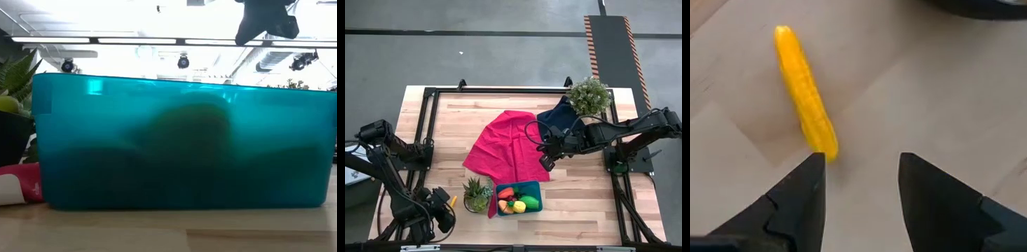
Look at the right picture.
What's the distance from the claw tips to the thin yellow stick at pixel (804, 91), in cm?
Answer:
5.8 centimetres
